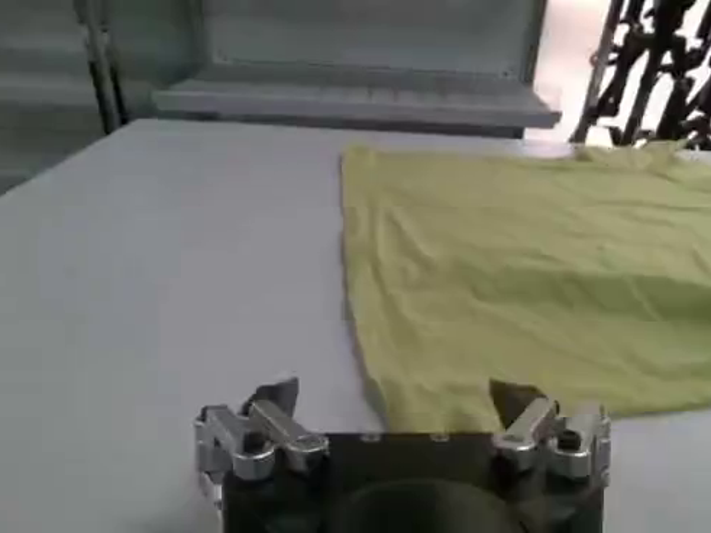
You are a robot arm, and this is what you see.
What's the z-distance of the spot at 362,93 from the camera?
The z-distance from the camera to the spot at 362,93 is 112.5 cm.
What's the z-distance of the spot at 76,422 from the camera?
The z-distance from the camera to the spot at 76,422 is 22.7 cm.
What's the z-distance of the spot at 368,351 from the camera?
The z-distance from the camera to the spot at 368,351 is 27.1 cm.
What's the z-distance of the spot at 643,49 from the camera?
The z-distance from the camera to the spot at 643,49 is 112.9 cm.
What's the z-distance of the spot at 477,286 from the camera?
The z-distance from the camera to the spot at 477,286 is 33.4 cm.
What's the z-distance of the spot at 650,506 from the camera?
The z-distance from the camera to the spot at 650,506 is 19.7 cm.
